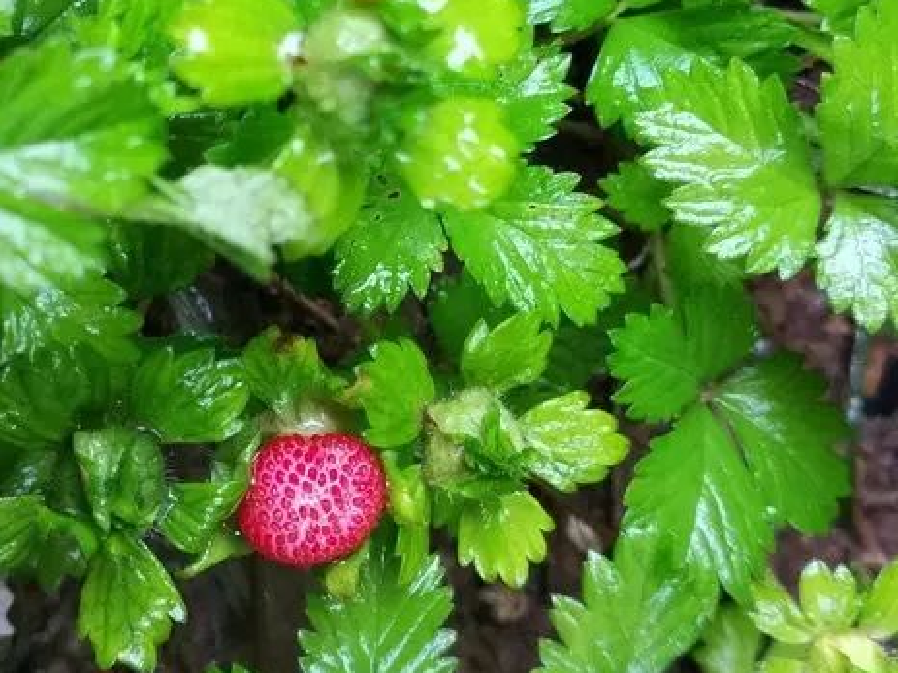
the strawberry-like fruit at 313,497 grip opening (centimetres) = 1.4
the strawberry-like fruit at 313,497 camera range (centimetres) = 15.2
